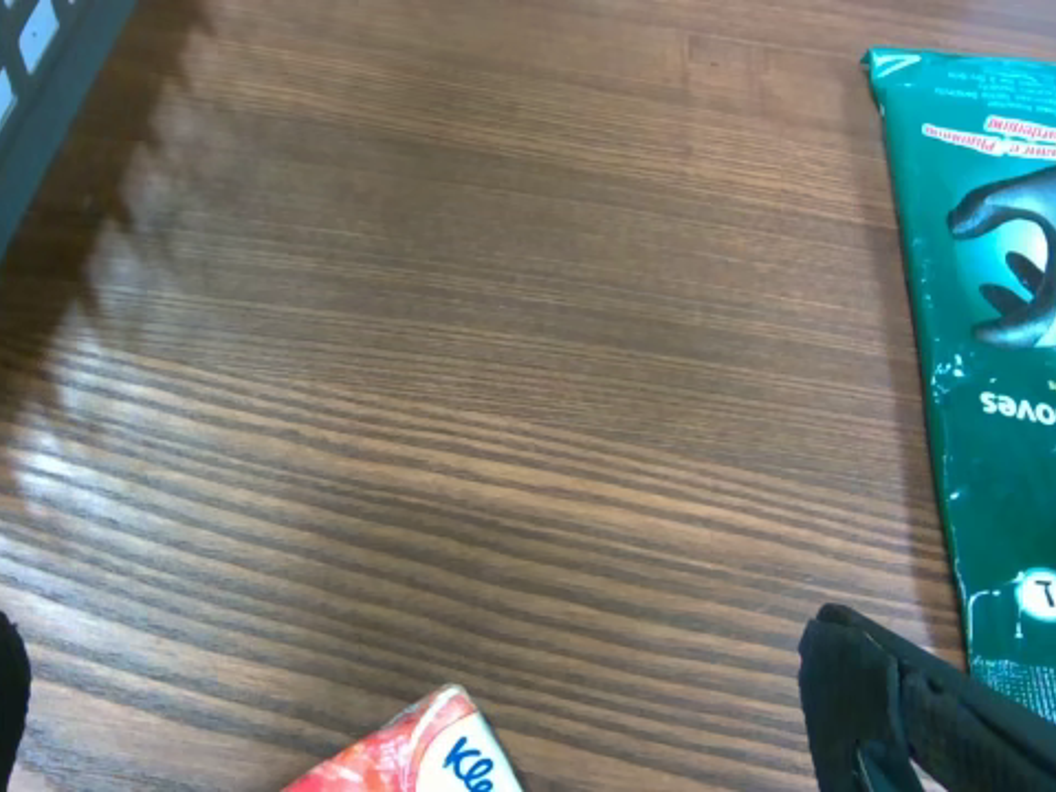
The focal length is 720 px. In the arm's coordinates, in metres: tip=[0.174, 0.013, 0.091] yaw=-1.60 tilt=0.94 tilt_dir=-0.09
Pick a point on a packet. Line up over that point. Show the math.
Packet: pixel (1008, 130)
Going straight down, the gripper lands at: (395, 705)
Gap right in the picture ≈ 0.251 m
Gap up in the picture ≈ 0.225 m
Picture right, in the arm's axes = (cos(yaw), sin(yaw)) = (cos(-1.60), sin(-1.60)) = (-0.029, -1.000)
Picture up, in the arm's axes = (-sin(yaw), cos(yaw)) = (1.000, -0.029)
Move = gap right × picture right + gap up × picture up = 0.251 × (-0.029, -1.000) + 0.225 × (1.000, -0.029) = (0.218, -0.258) m
Target = tip + move = (0.174, 0.013) + (0.218, -0.258) = (0.392, -0.245) m
Distance to move = √(0.218² + (-0.258)²) = 0.338 m
Lined up already (within 0.02 m)? 0.338 ≥ 0.02, so no
